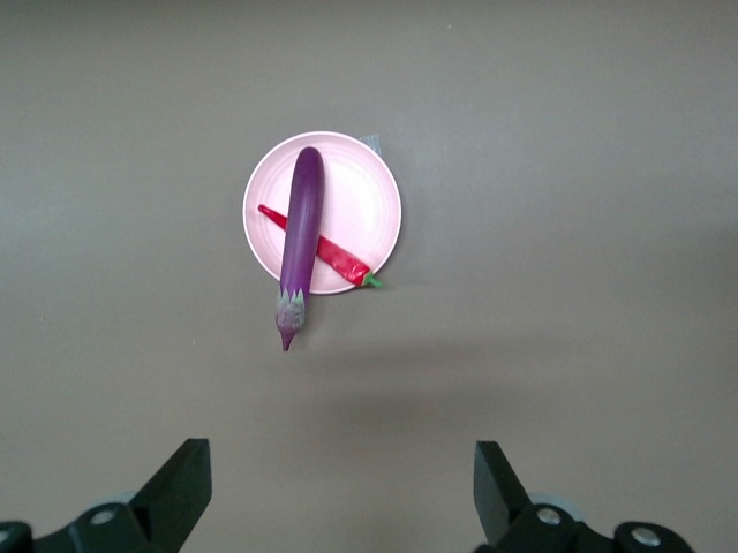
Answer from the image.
[request] Under 18 centimetres from my fingertips to the pink plate at column 370, row 195?
[reply] Nope
[request] hand lined up w/ the chili at column 328, row 251 to within 4 centimetres?
[reply] Nope
[request] From the hand camera, give the eggplant at column 299, row 236's vertical offset from the gripper centerline. Reply in plain English.
[reply] About 8.3 centimetres up.
[request] How far is the eggplant at column 299, row 236 laterally from where the fingertips are? Reply in plain English.
[reply] Looks like 7.5 centimetres to the left.
